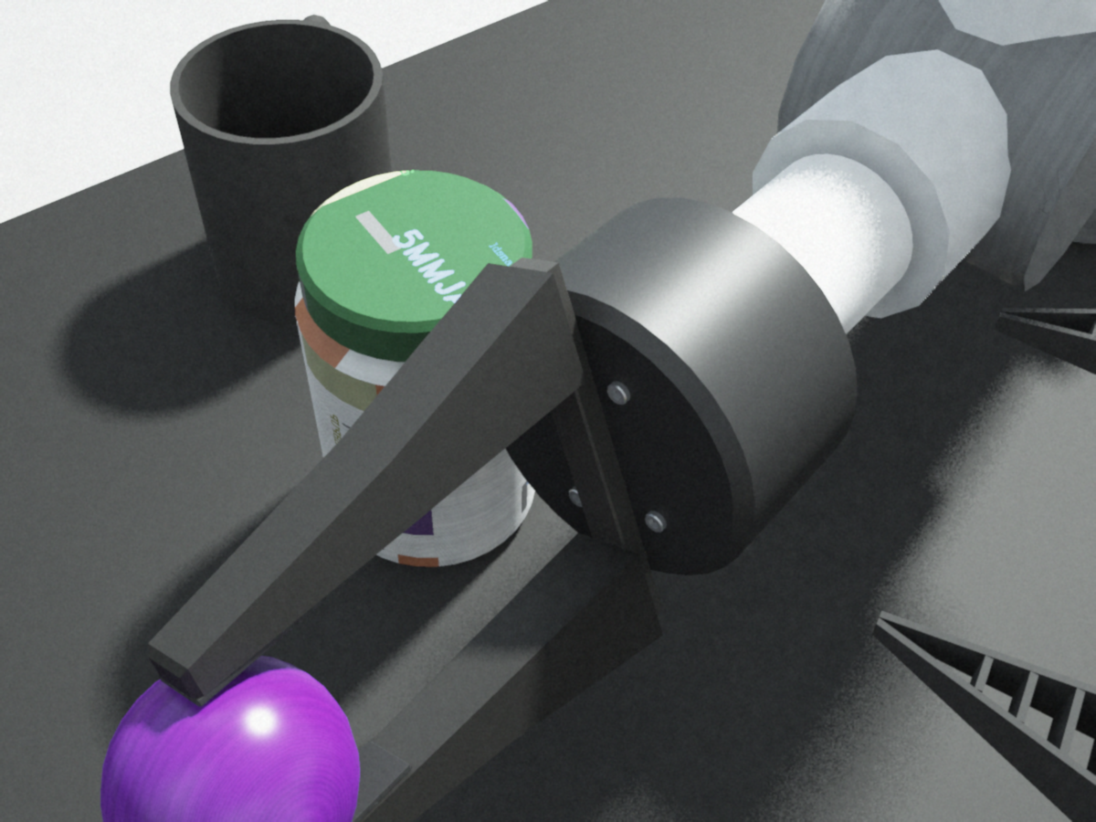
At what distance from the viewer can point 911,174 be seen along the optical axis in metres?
0.294

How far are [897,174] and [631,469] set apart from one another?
10.6 centimetres

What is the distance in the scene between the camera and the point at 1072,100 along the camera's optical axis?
0.305 meters

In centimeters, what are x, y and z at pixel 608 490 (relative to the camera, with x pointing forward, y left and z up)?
(25.7, -1.3, -1.7)

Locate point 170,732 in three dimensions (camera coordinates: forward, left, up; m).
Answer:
(0.189, 0.060, -0.051)

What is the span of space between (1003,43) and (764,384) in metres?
0.142

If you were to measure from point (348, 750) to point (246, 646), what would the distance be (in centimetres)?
2.6

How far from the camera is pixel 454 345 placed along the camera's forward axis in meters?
0.223

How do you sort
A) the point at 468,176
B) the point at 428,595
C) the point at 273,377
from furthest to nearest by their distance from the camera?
the point at 468,176
the point at 273,377
the point at 428,595

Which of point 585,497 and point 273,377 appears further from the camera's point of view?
point 273,377

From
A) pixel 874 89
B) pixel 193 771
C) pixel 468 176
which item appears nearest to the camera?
pixel 193 771

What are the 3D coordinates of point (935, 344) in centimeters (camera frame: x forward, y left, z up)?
(45.1, -14.6, 2.5)

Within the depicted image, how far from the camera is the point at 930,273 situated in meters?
0.306

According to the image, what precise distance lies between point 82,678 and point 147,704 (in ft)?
0.582

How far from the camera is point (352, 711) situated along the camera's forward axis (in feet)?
1.151

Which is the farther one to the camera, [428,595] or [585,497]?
[428,595]

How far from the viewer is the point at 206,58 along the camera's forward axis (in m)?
0.421

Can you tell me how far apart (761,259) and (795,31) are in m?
0.374

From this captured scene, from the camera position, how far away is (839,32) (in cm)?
33.3

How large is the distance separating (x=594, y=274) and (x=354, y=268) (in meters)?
0.088

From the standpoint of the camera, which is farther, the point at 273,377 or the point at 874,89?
the point at 273,377

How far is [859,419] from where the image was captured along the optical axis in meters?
0.426

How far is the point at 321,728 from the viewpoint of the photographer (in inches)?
7.78
